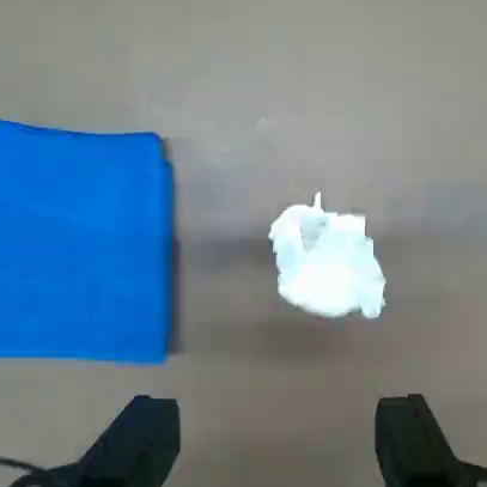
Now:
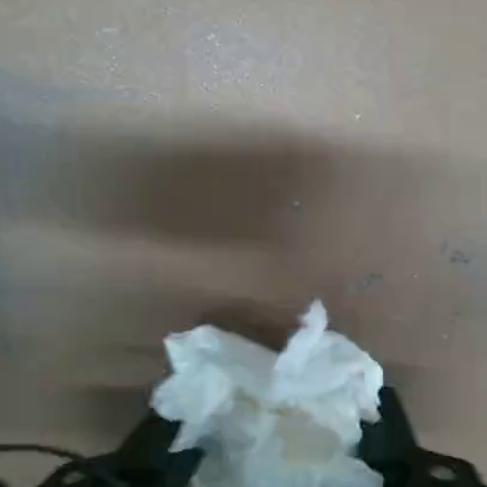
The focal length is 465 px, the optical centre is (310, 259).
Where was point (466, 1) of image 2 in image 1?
[372, 109]
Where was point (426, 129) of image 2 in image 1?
[368, 157]
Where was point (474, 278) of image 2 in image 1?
[403, 212]
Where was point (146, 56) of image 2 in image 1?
[263, 153]
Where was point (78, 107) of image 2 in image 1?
[243, 174]
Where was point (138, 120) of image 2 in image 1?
[263, 174]
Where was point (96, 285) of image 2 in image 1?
[255, 238]
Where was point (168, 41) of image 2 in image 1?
[270, 146]
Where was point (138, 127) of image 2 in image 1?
[263, 177]
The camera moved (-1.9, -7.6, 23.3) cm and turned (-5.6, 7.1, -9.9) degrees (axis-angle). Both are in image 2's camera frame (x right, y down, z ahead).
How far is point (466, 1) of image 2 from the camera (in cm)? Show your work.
Match in image 1: (372, 109)
Lens distortion: small
Corrected for the turn = (372, 109) rotated by (5.6, -7.1, 9.9) degrees = (345, 68)
Shift in x = 345 - 466 = -121 px
Pixels from centre = 345 - 310 = 35 px
Depth = (focal length * move right - pixels from centre * move ahead) / shift = (465 * (-1.9) - 35 * 23.3) / (-121) = (-883.5 - 815.5) / (-121) = -1699 / (-121) = 14.0 cm
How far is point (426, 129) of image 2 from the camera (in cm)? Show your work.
Match in image 1: (368, 157)
Lens distortion: small
Corrected for the turn = (368, 157) rotated by (5.6, -7.1, 9.9) degrees = (332, 116)
Shift in x = 332 - 426 = -94 px
Pixels from centre = 332 - 310 = 22 px
Depth = (focal length * move right - pixels from centre * move ahead) / shift = (465 * (-1.9) - 22 * 23.3) / (-94) = (-883.5 - 512.6) / (-94) = -1396.1 / (-94) = 14.9 cm
